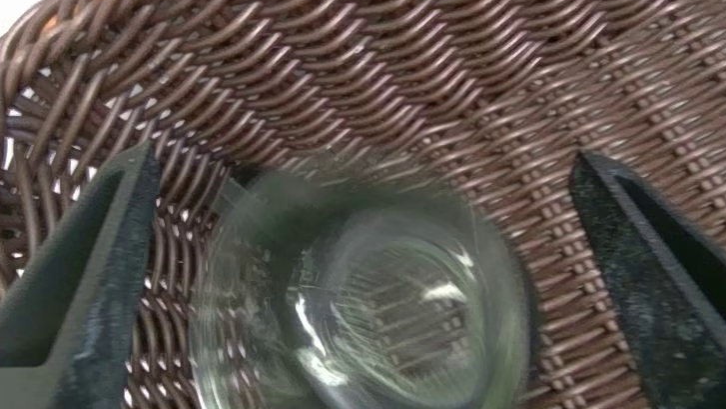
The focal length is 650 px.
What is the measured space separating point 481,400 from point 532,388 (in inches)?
0.59

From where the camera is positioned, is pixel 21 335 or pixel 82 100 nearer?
pixel 21 335

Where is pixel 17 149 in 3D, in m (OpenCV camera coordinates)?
(-0.079, -0.012, 0.141)

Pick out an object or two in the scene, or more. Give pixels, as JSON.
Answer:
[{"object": "clear glass cup", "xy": [361, 354]}]

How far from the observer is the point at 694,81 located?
7.53 inches

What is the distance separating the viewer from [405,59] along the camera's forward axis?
0.600 ft

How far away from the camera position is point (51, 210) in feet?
0.471

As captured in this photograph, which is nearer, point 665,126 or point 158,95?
point 158,95

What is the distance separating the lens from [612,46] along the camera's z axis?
0.200 m

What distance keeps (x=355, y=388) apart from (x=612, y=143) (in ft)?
0.337

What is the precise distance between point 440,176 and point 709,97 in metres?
0.079

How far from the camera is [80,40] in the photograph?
5.47 inches

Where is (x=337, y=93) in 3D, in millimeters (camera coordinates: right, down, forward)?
(-8, -32, 185)

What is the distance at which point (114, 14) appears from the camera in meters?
0.137

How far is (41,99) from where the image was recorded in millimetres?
144

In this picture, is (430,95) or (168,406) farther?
(430,95)

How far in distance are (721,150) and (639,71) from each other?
0.106 feet

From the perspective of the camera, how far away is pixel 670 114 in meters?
0.190
